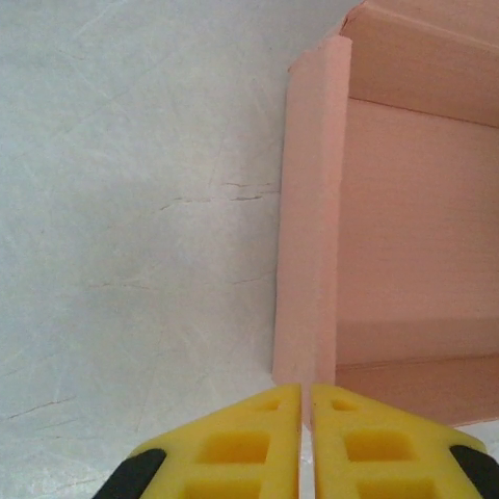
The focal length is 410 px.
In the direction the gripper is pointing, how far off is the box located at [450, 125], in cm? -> 9.9 cm.
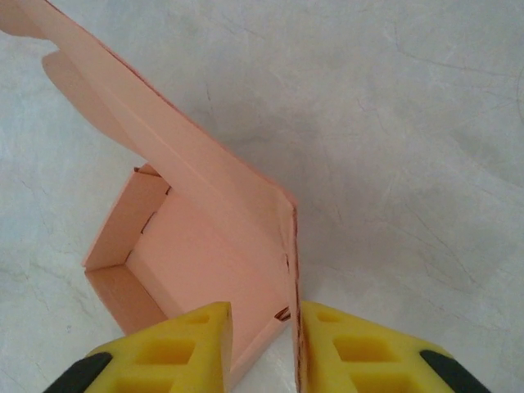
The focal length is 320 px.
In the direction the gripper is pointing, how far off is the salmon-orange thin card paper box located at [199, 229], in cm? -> 15.6 cm.
